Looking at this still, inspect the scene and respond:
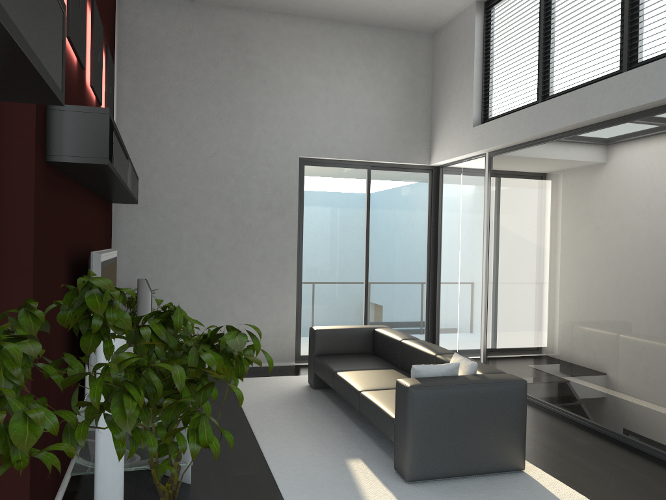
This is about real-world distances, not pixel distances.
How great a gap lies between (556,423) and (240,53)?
551 centimetres

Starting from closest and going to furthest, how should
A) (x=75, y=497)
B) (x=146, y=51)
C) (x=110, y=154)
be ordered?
(x=75, y=497) → (x=110, y=154) → (x=146, y=51)

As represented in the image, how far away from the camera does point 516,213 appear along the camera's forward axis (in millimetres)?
6245

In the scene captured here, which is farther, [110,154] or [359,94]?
[359,94]

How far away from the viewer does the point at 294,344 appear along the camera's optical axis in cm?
748

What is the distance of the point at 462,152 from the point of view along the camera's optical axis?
7.11 meters

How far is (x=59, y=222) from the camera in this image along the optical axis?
342cm

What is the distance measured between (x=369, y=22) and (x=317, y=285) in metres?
3.53

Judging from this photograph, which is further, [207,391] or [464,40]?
[464,40]

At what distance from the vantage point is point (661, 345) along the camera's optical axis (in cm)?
440

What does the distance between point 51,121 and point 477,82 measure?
5.19 metres

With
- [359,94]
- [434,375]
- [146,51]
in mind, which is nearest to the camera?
[434,375]

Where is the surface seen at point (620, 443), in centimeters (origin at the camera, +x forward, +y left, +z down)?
(474, -236, 158)

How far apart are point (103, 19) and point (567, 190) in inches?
186

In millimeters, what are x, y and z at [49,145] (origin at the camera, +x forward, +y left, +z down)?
(2994, 1470, -542)

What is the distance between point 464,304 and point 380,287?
1196 millimetres

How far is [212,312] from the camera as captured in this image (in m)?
7.17

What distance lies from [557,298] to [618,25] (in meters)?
2.48

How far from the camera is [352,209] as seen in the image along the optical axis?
777 centimetres

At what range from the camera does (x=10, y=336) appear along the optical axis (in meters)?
1.03

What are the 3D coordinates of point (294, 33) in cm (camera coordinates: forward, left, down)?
(741, 49, -278)

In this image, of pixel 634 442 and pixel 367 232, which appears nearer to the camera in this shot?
pixel 634 442

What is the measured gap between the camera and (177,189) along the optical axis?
703 cm
